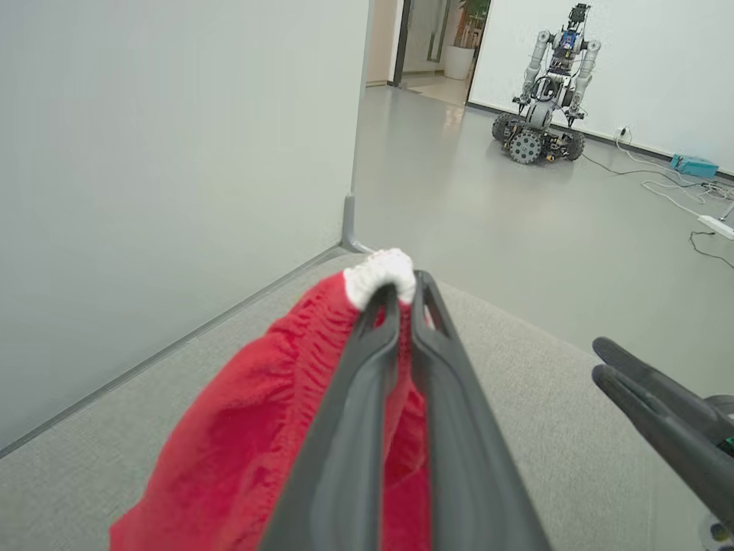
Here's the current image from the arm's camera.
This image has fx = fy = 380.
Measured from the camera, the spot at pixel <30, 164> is 485 millimetres away.
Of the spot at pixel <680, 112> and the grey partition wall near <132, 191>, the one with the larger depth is the spot at pixel <680, 112>.
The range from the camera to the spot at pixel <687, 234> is 1916 millimetres.
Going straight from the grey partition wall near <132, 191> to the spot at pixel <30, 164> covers 139 millimetres.
